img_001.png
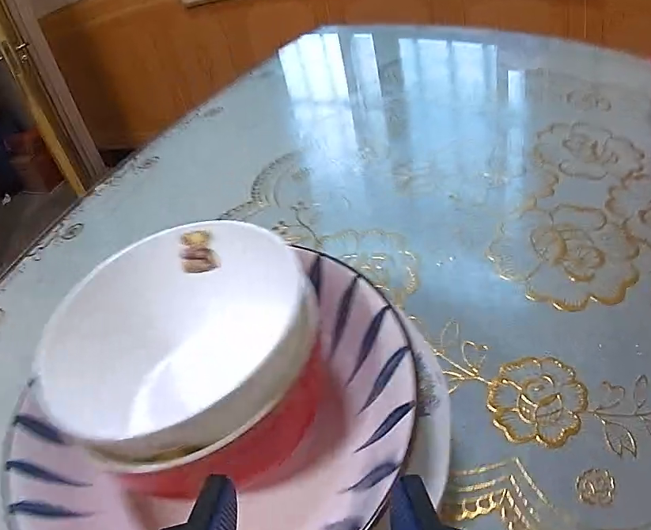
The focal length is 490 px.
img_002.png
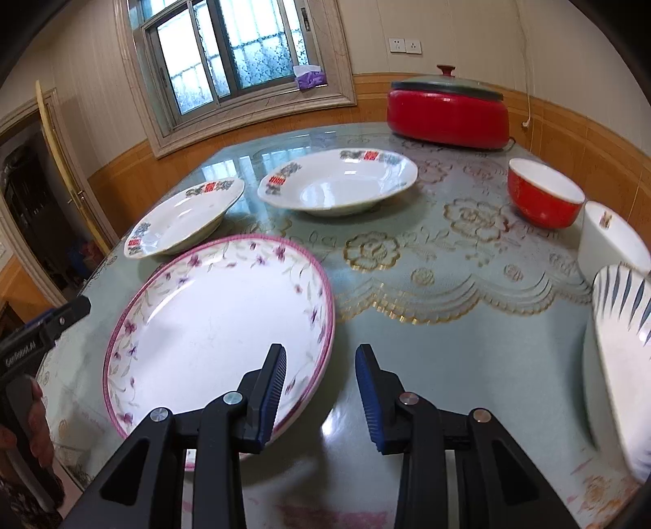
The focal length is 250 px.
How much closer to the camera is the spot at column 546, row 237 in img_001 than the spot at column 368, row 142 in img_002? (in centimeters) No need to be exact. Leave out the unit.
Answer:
21
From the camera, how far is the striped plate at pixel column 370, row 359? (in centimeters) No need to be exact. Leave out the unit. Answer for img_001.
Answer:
19
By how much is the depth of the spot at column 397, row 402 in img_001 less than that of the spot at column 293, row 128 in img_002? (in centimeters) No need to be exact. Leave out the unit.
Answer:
106
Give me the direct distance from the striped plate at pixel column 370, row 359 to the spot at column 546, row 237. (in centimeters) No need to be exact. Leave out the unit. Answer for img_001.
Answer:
19
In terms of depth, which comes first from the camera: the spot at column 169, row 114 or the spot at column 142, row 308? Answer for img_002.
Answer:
spot at column 142, row 308
